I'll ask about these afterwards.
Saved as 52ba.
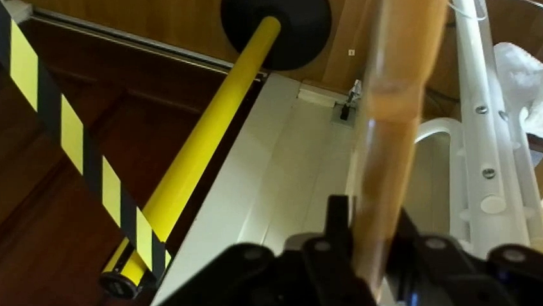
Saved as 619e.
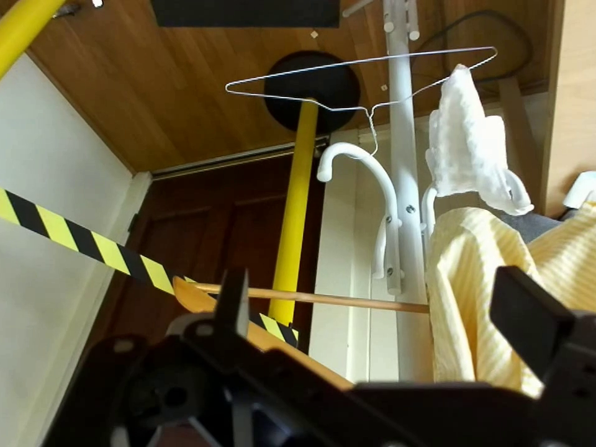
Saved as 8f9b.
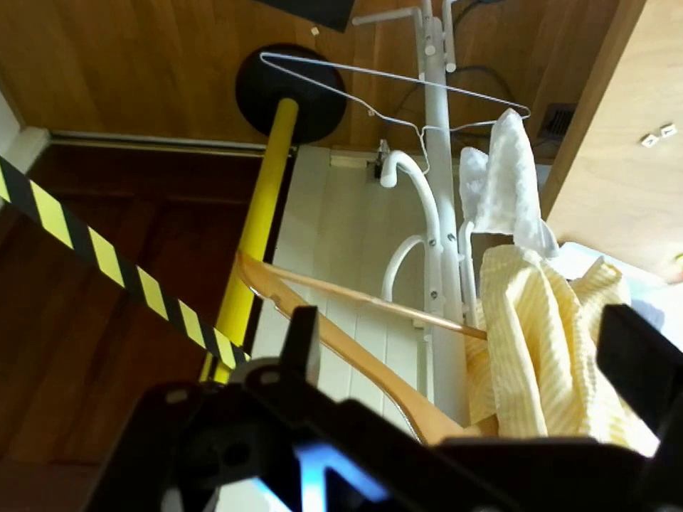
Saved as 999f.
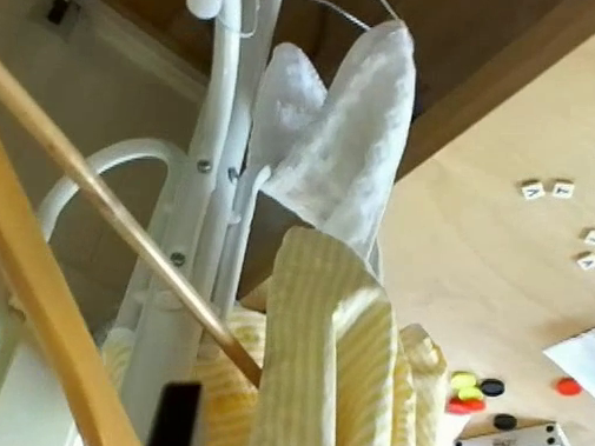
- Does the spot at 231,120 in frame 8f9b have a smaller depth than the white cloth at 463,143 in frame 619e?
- No
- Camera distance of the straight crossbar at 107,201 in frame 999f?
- About 1.1 ft
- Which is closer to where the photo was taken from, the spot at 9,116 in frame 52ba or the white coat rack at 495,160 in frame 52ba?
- The white coat rack at 495,160 in frame 52ba
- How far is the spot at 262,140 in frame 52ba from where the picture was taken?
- About 4.5 ft
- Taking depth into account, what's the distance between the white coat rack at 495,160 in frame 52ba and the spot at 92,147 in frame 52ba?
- About 1.6 ft
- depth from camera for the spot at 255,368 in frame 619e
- About 0.3 ft
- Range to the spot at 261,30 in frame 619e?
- About 4.9 ft
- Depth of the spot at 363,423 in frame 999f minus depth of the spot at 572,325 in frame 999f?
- About -1.9 ft
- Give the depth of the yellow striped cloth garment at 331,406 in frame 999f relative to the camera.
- About 1.4 ft
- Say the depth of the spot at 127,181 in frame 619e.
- About 6.8 ft
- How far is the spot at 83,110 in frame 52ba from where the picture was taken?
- About 4.6 ft
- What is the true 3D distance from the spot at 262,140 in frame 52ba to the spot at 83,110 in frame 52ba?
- About 1.7 ft
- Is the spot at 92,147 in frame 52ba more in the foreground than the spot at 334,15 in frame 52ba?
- Yes
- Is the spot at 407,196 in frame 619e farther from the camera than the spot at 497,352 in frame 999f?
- No
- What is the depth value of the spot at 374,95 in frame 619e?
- About 5.4 ft
